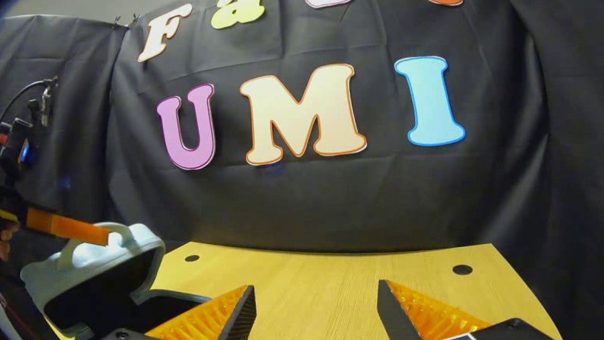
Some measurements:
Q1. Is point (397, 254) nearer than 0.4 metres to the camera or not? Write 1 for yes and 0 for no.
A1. 0

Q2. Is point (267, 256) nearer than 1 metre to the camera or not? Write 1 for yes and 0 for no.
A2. 1

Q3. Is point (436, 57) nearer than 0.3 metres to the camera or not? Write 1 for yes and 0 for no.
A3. 0

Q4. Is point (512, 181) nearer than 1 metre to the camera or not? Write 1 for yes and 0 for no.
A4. 1

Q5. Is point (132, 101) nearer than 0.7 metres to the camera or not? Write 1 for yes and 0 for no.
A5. 0

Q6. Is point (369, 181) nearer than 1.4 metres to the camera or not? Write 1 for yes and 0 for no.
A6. 1

